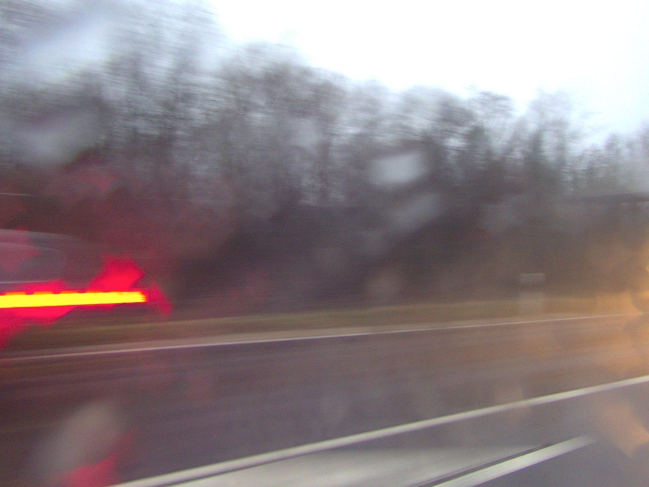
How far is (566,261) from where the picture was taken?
20.9 m

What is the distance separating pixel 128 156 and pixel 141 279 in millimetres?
12205

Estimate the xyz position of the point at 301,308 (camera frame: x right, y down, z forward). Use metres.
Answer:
(-0.62, 1.67, 11.76)

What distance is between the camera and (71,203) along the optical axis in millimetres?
14540

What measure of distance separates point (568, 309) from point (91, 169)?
14693 millimetres

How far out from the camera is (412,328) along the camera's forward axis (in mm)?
9042

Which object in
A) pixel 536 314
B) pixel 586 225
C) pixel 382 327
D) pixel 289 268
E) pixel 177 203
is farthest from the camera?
pixel 586 225

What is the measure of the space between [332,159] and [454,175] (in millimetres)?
6983

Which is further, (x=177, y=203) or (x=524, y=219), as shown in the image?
(x=524, y=219)

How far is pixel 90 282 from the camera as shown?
3.83m

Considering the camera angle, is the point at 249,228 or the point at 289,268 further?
the point at 249,228

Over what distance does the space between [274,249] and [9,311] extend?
12.8 metres

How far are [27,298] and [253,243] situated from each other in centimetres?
1252

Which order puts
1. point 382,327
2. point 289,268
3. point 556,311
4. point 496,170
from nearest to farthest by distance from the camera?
1. point 382,327
2. point 556,311
3. point 289,268
4. point 496,170

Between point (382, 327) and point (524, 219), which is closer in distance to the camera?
point (382, 327)

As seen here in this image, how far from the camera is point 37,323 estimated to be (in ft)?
11.6

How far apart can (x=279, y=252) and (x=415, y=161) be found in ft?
23.2

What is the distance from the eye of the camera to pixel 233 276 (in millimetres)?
13410

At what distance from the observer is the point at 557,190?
22276mm

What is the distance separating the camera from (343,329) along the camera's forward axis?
8284 millimetres

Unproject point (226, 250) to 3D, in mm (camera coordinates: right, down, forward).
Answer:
(-2881, 204, 12988)

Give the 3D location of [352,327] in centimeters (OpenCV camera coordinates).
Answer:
(57, 166, 905)

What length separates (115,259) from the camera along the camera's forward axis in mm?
4048
